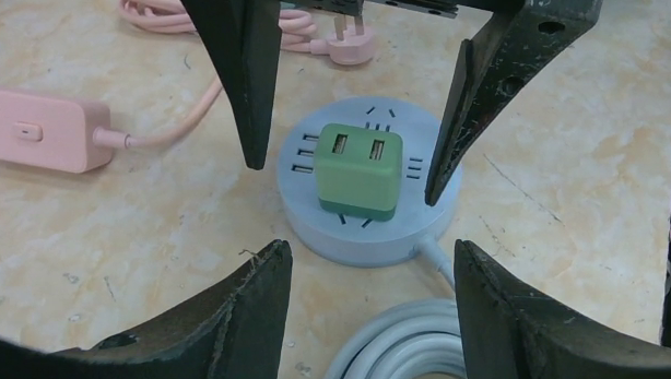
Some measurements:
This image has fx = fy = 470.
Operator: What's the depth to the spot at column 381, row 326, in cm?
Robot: 21.8
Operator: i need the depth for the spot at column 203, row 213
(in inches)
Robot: 11.7
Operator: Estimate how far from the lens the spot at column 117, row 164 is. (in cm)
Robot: 32.6
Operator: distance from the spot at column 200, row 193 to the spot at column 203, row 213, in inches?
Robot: 0.6
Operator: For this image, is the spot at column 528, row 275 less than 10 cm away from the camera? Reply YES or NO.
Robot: NO
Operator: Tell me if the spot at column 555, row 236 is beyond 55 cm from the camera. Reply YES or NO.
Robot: NO
